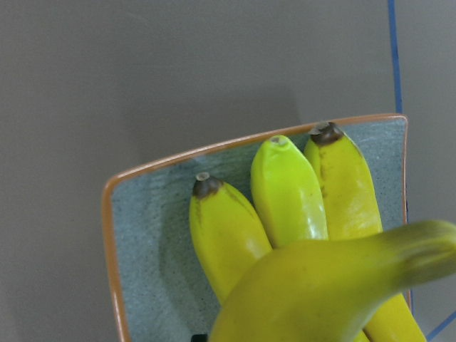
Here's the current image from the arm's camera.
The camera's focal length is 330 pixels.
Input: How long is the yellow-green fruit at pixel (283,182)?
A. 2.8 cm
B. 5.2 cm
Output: B. 5.2 cm
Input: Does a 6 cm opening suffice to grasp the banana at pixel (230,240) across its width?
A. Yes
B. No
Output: A. Yes
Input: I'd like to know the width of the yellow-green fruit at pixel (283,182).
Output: 3.4 cm
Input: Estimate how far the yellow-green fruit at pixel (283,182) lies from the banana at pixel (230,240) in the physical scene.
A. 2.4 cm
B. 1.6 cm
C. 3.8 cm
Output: C. 3.8 cm
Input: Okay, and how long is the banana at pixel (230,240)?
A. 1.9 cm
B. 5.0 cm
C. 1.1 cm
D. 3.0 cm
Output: B. 5.0 cm
